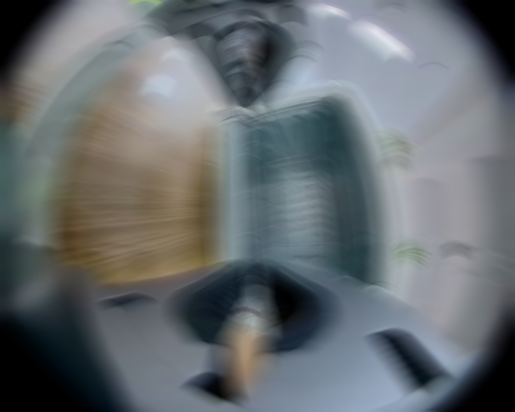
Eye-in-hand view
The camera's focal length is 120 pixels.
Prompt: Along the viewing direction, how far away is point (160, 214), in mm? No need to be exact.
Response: 111

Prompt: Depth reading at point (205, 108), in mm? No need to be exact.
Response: 186

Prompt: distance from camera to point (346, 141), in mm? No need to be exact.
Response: 171

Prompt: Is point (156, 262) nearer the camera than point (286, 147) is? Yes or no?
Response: Yes

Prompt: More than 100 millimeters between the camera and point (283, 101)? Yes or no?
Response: Yes

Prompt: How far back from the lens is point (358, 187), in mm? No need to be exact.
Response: 161

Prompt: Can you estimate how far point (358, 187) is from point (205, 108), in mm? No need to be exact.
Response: 305

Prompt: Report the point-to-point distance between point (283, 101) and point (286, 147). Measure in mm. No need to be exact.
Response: 148

